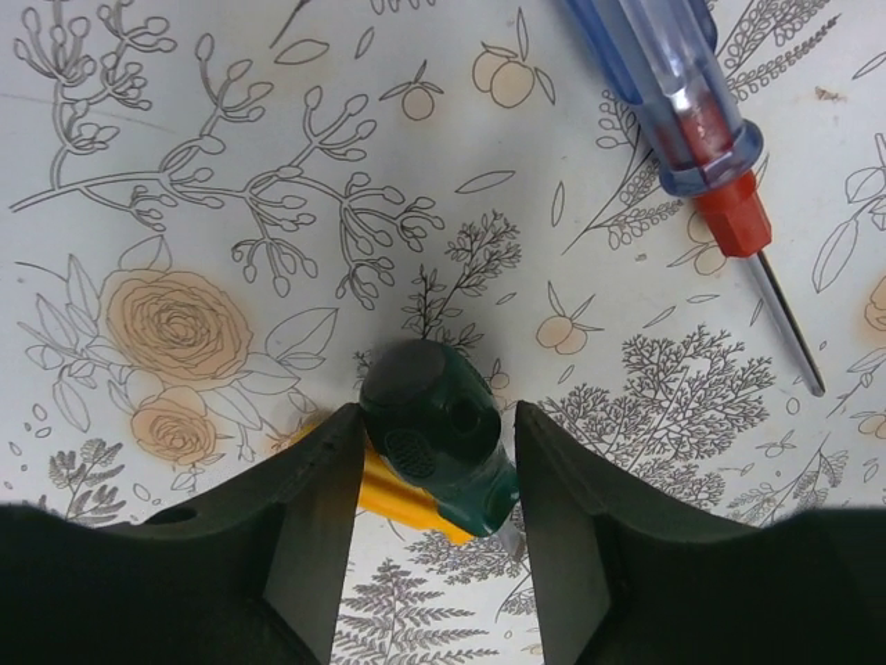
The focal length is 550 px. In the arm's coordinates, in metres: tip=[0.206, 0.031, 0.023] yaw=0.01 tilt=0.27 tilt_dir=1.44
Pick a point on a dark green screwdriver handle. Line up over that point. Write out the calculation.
Dark green screwdriver handle: at (432, 430)
Where the gripper would land: (438, 408)
Gap right in the image ≈ -0.001 m
Gap up in the image ≈ 0.008 m (measured in the arm's xy plane; from this camera angle, the point appears below the landing spot)
Image right, in the arm's axes = (cos(yaw), sin(yaw)) = (cos(0.01), sin(0.01)) = (1.000, 0.010)
Image up, in the arm's axes = (-sin(yaw), cos(yaw)) = (-0.010, 1.000)
Move = gap right × image right + gap up × image up = -0.001 × (1.000, 0.010) + 0.008 × (-0.010, 1.000) = (-0.001, 0.008) m
Goal = tip + move = (0.206, 0.031) + (-0.001, 0.008) = (0.205, 0.039) m
Distance to move = √((-0.001)² + 0.008²) = 0.008 m
Lined up before moving (within 0.02 m)? 0.008 < 0.02, so yes
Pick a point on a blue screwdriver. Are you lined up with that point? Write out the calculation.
Blue screwdriver: at (679, 83)
Where the gripper would land: (438, 408)
Gap right in the image ≈ 0.045 m
Gap up in the image ≈ 0.083 m
Image right, in the arm's axes = (cos(yaw), sin(yaw)) = (cos(0.01), sin(0.01)) = (1.000, 0.010)
Image up, in the arm's axes = (-sin(yaw), cos(yaw)) = (-0.010, 1.000)
Move = gap right × image right + gap up × image up = 0.045 × (1.000, 0.010) + 0.083 × (-0.010, 1.000) = (0.044, 0.083) m
Goal = tip + move = (0.206, 0.031) + (0.044, 0.083) = (0.250, 0.114) m
Distance to move = √(0.044² + 0.083²) = 0.094 m
Lined up (within 0.02 m)? 0.094 ≥ 0.02, so no
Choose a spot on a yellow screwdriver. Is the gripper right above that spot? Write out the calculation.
Yellow screwdriver: at (395, 502)
Where the gripper would land: (438, 408)
Gap right in the image ≈ -0.012 m
Gap up in the image ≈ -0.029 m
Image right, in the arm's axes = (cos(yaw), sin(yaw)) = (cos(0.01), sin(0.01)) = (1.000, 0.010)
Image up, in the arm's axes = (-sin(yaw), cos(yaw)) = (-0.010, 1.000)
Move = gap right × image right + gap up × image up = -0.012 × (1.000, 0.010) + (-0.029) × (-0.010, 1.000) = (-0.012, -0.029) m
Goal = tip + move = (0.206, 0.031) + (-0.012, -0.029) = (0.194, 0.002) m
Distance to move = √((-0.012)² + (-0.029)²) = 0.031 m
Lined up (within 0.02 m)? 0.031 ≥ 0.02, so no
